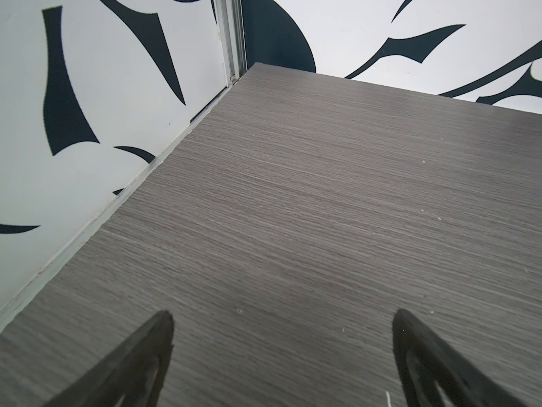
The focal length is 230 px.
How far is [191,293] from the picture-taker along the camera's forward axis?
171mm

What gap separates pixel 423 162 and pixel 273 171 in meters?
0.176

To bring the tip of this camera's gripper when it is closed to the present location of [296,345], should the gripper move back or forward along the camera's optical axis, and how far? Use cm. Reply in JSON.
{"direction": "forward", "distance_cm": 5.4}

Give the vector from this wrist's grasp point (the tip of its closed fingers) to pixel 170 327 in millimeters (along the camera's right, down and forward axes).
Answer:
(-44, 1, 4)

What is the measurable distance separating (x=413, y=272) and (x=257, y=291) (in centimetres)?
12.3

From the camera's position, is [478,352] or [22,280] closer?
[478,352]

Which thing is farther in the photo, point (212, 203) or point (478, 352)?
point (212, 203)

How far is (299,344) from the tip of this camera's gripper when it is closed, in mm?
68

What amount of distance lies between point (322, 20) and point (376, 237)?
35.0 cm

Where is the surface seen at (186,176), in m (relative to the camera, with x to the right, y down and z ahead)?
(-0.092, -0.028, 0.249)

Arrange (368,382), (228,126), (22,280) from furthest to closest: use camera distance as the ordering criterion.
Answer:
(228,126) > (22,280) > (368,382)

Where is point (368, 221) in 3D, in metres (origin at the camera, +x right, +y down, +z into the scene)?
(0.091, 0.015, 0.210)

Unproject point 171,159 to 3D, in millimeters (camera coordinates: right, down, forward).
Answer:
(-115, -47, 264)

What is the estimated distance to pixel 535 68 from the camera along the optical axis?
31.3cm

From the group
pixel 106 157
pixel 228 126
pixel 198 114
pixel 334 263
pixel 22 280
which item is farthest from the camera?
pixel 198 114

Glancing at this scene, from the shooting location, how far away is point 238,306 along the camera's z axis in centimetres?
16.4

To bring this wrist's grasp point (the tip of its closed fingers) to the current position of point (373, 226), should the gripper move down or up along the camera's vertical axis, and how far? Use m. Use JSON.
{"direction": "up", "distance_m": 0.030}

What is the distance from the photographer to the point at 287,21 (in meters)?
0.384

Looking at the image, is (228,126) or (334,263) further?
(228,126)

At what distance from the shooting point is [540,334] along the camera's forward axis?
0.152m

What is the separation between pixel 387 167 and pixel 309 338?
7.62 inches

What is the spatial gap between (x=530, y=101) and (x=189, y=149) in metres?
0.506

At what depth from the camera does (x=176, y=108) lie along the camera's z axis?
34.3 centimetres

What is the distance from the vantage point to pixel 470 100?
0.363m

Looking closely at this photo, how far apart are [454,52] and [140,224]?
0.477m

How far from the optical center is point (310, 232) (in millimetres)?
203

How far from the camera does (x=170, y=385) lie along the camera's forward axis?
13.7cm
